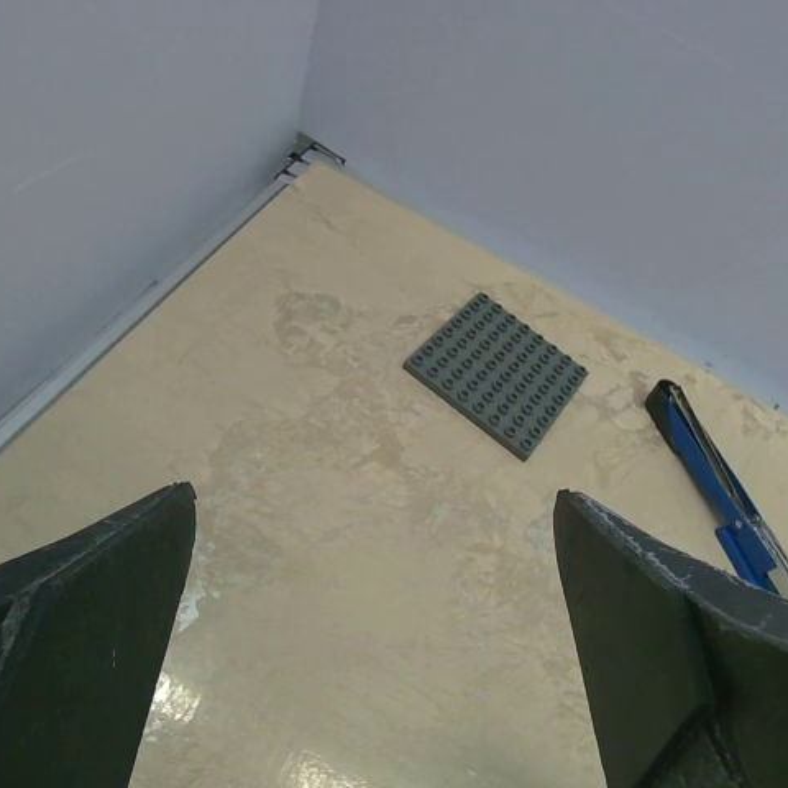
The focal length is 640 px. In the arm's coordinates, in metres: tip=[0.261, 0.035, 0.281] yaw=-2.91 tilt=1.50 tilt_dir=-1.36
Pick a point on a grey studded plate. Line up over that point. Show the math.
Grey studded plate: at (485, 361)
Spot straight below the gripper: (256, 726)
Gap right in the picture ≈ 0.153 m
Gap up in the picture ≈ 0.294 m
Picture right, in the arm's axes = (cos(yaw), sin(yaw)) = (cos(-2.91), sin(-2.91)) = (-0.973, -0.230)
Picture up, in the arm's axes = (-sin(yaw), cos(yaw)) = (0.230, -0.973)
Move = gap right × picture right + gap up × picture up = 0.153 × (-0.973, -0.230) + 0.294 × (0.230, -0.973) = (-0.081, -0.321) m
Goal = tip + move = (0.261, 0.035) + (-0.081, -0.321) = (0.180, -0.286) m
Distance to move = √((-0.081)² + (-0.321)²) = 0.331 m
Lined up to begin with (within 0.02 m)? 0.331 ≥ 0.02, so no
